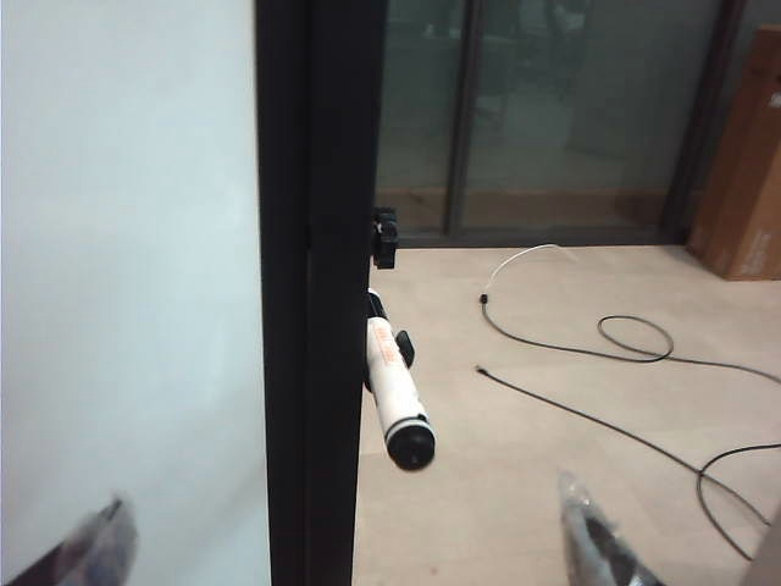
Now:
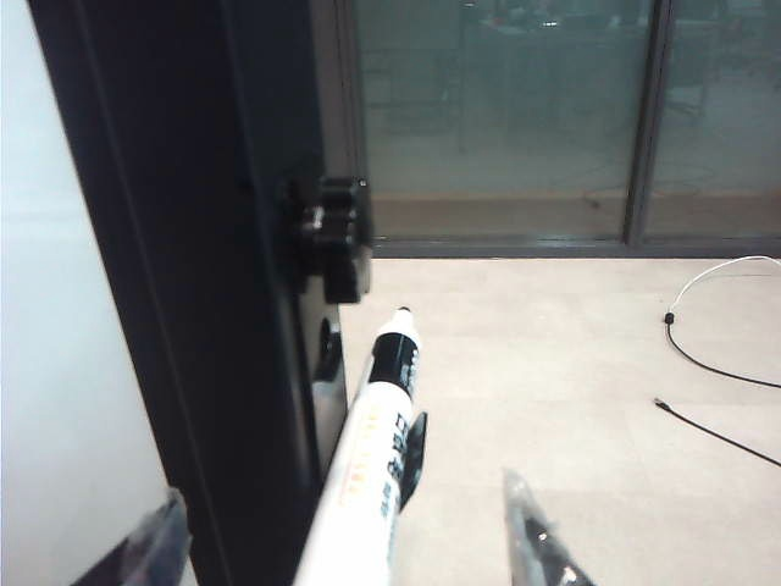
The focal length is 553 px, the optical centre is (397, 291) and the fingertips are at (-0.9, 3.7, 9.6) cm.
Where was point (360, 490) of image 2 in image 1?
[394, 360]
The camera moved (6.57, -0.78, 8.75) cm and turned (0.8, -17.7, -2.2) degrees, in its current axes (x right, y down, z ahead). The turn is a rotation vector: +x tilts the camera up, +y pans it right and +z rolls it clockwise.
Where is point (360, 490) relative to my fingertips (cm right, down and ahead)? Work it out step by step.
Same point in image 1: (394, 360)
Lens distortion: small
Corrected for the turn = (394, 360) rotated by (-0.8, 17.7, 2.2) degrees = (567, 375)
Parallax in x = 567 - 360 = 207 px
Pixels from centre = 567 - 397 = 170 px
Depth = (focal length * move right - pixels from centre * move ahead) / parallax = (553 * 6.57 - 170 * 8.75) / 207 = (3633.21 - 1487.5) / 207 = 2145.71 / 207 = 10.4 cm
Right of the camera = (x - centre x) * depth / focal length = (360 - 397) * 10.4 / 553 = -0.7 cm
Down from the camera = (y - centre y) * depth / focal length = (490 - 291) * 10.4 / 553 = 3.7 cm
From the fingertips = (right, down, depth) - fingertips = (-0.7, 3.7, 10.4) - (-0.9, 3.7, 9.6) = (0.2, 0.0, 0.8) cm
Is that point where the fingertips would close? maybe
